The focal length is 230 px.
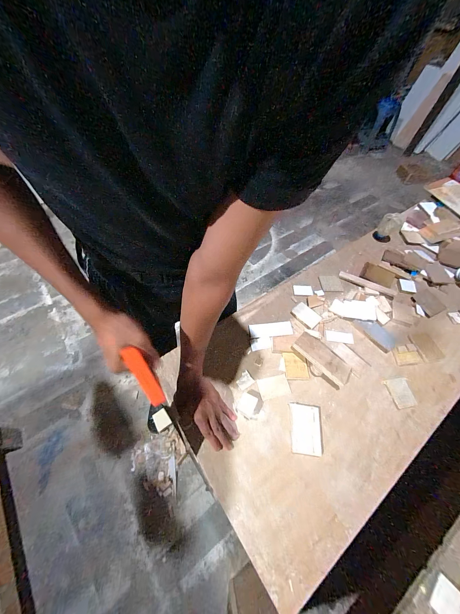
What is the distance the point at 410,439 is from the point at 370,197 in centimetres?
243.8

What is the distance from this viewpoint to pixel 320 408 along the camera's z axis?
547 mm

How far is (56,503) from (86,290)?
120.1 centimetres

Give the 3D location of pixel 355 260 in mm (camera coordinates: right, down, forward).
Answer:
(455, -169, 814)

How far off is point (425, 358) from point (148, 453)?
3.890ft

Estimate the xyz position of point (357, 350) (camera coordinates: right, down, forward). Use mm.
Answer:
(355, 121, 627)

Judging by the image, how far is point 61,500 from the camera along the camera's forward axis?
1.000 meters

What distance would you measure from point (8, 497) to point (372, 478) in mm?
1345

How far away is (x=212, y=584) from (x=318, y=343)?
104.4cm

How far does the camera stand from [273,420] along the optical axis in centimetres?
52.8

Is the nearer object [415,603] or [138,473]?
[415,603]

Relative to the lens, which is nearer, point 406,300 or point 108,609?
point 406,300

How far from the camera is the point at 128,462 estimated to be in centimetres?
110.1

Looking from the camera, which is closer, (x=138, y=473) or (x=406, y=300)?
(x=406, y=300)

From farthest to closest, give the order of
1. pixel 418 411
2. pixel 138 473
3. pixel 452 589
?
pixel 138 473 → pixel 418 411 → pixel 452 589

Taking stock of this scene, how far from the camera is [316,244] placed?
188.7cm

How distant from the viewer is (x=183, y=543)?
95.2 cm

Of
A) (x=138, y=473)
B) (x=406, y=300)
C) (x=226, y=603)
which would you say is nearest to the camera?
(x=406, y=300)

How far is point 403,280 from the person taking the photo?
2.445 feet

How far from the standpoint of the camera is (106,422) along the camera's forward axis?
1193 mm

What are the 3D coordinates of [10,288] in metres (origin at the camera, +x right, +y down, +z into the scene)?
(-1.429, -0.124, 1.500)

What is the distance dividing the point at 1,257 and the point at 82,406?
1.270 metres

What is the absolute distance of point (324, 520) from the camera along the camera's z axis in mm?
437
